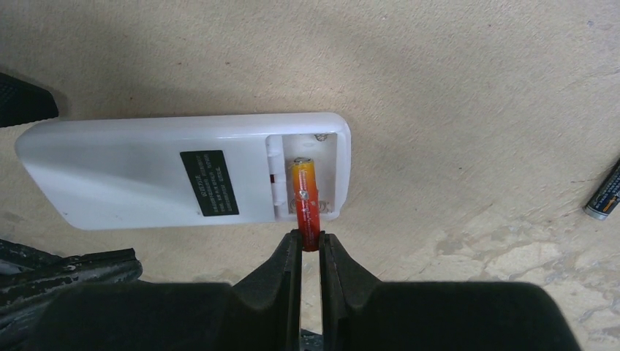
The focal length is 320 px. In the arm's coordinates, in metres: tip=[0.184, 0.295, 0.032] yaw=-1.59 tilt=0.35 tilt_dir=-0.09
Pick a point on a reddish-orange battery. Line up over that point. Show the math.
Reddish-orange battery: pixel (304, 180)
Where the gripper would land: (311, 209)
Gap right in the image ~ -0.002 m
Gap up in the image ~ 0.026 m
Image right, in the arm's axes = (cos(yaw), sin(yaw)) = (cos(-1.59), sin(-1.59)) = (-0.019, -1.000)
Image up, in the arm's axes = (-sin(yaw), cos(yaw)) = (1.000, -0.019)
Move = gap right * image right + gap up * image up = -0.002 * (-0.019, -1.000) + 0.026 * (1.000, -0.019) = (0.026, 0.002) m
New position = tip + move = (0.184, 0.295) + (0.026, 0.002) = (0.210, 0.297) m
Length of the move = sqrt(0.026**2 + 0.002**2) = 0.026 m
Lined up before moving (within 0.02 m)? 0.026 >= 0.02, so no
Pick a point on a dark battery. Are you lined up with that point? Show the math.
Dark battery: pixel (599, 208)
Where the gripper would land: (311, 209)
Gap right in the image ~ 0.153 m
Gap up in the image ~ 0.002 m
Image right, in the arm's axes = (cos(yaw), sin(yaw)) = (cos(-1.59), sin(-1.59)) = (-0.019, -1.000)
Image up, in the arm's axes = (-sin(yaw), cos(yaw)) = (1.000, -0.019)
Move = gap right * image right + gap up * image up = 0.153 * (-0.019, -1.000) + 0.002 * (1.000, -0.019) = (-0.001, -0.153) m
New position = tip + move = (0.184, 0.295) + (-0.001, -0.153) = (0.183, 0.142) m
Length of the move = sqrt((-0.001)**2 + (-0.153)**2) = 0.153 m
Lined up (within 0.02 m)? 0.153 >= 0.02, so no
